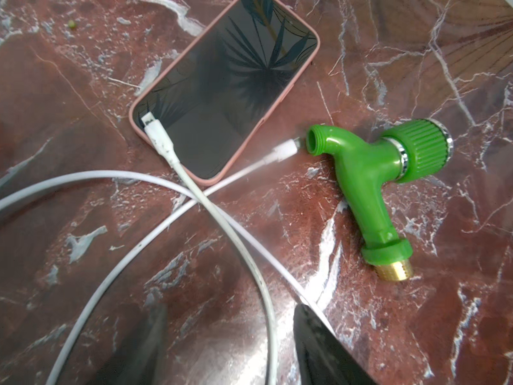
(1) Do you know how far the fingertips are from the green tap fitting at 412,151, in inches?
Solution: 5.7 in
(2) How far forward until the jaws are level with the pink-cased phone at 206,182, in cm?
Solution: 6.5 cm
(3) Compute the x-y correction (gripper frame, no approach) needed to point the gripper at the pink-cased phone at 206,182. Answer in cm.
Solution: left: 1.4 cm, then up: 3.0 cm
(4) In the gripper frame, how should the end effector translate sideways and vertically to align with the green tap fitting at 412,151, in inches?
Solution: right: 4.6 in, then up: 1.9 in
